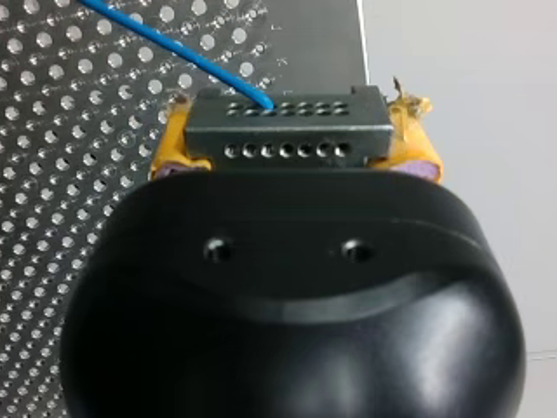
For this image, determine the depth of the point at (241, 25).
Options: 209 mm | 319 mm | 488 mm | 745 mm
319 mm
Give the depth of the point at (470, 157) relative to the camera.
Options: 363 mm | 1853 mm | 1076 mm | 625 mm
363 mm
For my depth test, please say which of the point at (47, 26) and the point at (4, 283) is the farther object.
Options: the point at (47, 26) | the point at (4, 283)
the point at (4, 283)
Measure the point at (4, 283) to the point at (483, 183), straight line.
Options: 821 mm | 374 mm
374 mm
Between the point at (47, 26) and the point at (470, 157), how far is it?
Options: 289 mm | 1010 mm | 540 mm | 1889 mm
289 mm
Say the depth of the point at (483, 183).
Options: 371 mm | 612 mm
371 mm
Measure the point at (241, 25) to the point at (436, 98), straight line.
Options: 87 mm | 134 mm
134 mm
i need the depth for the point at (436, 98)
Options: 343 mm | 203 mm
343 mm
